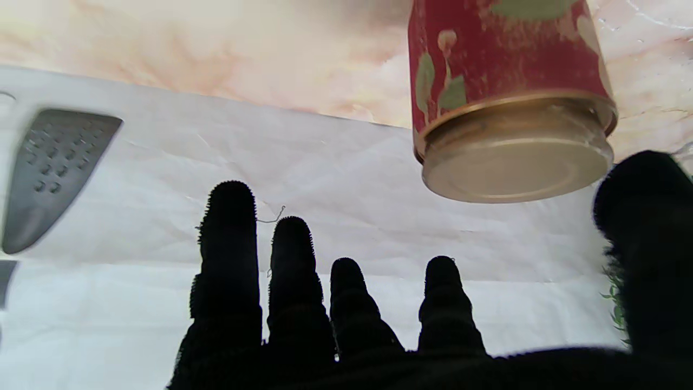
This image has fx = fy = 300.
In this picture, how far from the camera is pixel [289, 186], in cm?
40.9 centimeters
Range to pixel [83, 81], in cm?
34.3 centimeters
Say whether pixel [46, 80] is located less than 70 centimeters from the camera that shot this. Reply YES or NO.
YES
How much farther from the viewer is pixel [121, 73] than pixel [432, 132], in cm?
18.5 centimeters
